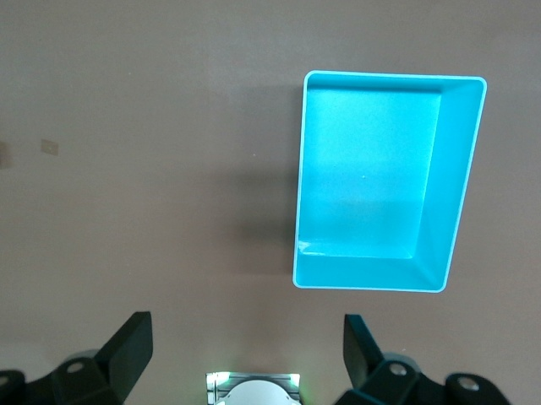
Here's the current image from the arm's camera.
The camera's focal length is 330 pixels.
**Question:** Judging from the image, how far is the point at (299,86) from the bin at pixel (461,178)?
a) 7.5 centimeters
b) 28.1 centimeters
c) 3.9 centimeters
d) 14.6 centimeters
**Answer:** b

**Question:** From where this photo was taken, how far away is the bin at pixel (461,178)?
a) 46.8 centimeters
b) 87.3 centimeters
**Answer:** a

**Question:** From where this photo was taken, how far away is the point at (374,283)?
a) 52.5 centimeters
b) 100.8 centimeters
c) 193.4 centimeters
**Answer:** a

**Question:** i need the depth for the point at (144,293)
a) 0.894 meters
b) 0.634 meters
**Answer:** b

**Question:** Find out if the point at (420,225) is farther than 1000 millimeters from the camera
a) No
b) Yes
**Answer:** a

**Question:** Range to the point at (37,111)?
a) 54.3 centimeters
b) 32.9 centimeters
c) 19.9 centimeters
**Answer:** a

